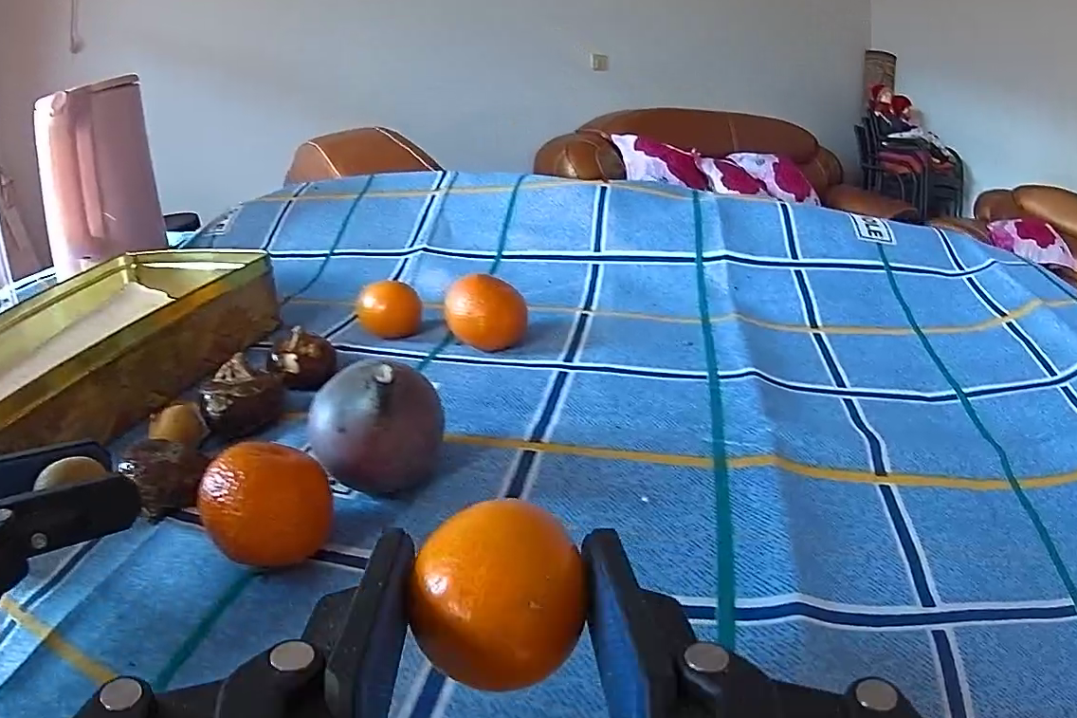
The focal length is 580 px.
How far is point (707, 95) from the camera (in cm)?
289.6
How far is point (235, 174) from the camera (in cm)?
226.6
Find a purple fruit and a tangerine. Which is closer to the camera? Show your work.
Purple fruit: pixel (378, 420), depth ≈ 19.6 cm
Tangerine: pixel (483, 309), depth ≈ 31.6 cm
Comparison: 19.6 < 31.6
Answer: purple fruit
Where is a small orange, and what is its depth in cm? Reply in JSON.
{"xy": [499, 582], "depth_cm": 9.6}
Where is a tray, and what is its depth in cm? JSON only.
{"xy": [104, 386], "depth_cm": 25.2}
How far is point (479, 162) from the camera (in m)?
2.66
